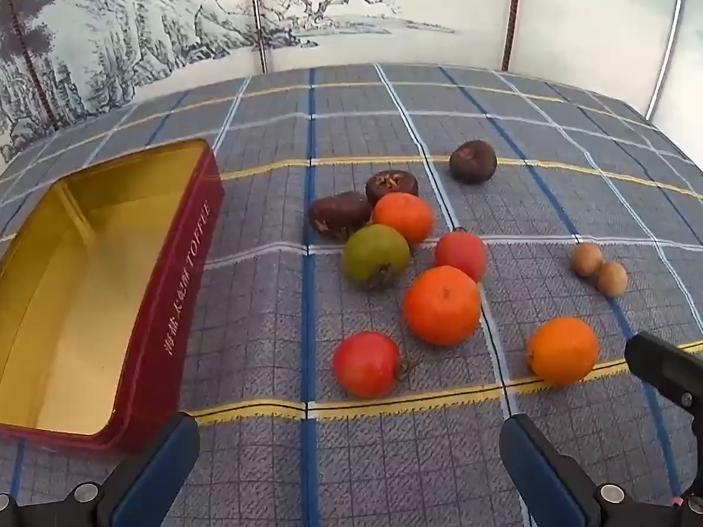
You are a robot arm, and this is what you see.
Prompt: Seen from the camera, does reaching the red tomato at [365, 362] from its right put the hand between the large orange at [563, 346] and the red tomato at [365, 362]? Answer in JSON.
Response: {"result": "yes"}

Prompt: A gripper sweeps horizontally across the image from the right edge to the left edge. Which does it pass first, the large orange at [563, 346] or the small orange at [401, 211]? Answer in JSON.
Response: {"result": "the large orange"}

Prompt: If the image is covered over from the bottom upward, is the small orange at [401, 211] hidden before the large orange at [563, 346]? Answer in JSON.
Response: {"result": "no"}

